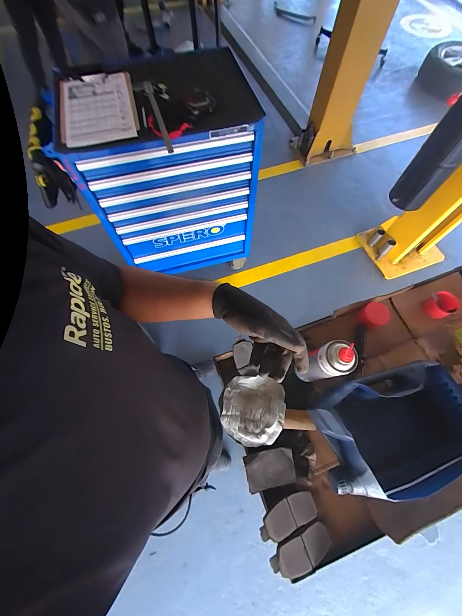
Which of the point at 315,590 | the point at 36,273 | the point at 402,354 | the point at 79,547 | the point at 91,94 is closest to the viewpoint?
the point at 79,547

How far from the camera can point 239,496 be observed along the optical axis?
1.224m

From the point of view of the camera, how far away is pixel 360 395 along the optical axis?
572 millimetres

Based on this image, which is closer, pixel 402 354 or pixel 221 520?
pixel 402 354

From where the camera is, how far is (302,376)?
62.2cm

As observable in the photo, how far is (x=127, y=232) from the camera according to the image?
3.920ft

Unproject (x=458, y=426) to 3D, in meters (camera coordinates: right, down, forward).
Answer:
(0.484, 0.251, 0.539)

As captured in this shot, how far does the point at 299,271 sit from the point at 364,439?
4.238ft

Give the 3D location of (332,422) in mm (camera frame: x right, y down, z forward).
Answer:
(203, 229, 507)

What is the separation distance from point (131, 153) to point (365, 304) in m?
0.897

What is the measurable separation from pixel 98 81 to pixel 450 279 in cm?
141.9

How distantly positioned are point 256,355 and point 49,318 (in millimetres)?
289

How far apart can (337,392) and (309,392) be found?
9.0 centimetres

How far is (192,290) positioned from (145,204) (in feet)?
2.833

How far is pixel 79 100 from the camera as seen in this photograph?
0.930m

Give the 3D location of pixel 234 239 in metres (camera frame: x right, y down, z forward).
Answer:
(0.017, -0.381, 1.401)

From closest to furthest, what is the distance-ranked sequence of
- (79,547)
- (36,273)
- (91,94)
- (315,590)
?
(79,547), (36,273), (91,94), (315,590)

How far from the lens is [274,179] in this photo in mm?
2103

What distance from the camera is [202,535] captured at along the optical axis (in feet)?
3.842

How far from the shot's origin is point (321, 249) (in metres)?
1.766

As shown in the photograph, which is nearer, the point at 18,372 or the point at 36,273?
the point at 18,372

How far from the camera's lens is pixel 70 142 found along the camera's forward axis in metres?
0.831

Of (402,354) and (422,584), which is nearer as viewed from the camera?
(402,354)
